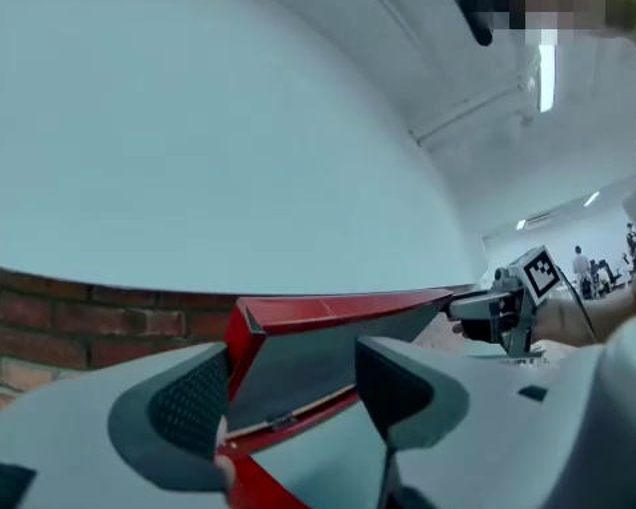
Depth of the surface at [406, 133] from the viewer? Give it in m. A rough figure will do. approx. 1.56m
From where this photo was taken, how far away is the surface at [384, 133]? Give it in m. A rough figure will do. approx. 1.05m
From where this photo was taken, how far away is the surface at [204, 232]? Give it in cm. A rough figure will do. approx. 26cm
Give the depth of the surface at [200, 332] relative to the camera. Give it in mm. approx. 339mm
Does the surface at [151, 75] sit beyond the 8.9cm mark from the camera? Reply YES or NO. YES
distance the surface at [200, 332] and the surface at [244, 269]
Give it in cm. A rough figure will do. approx. 18cm
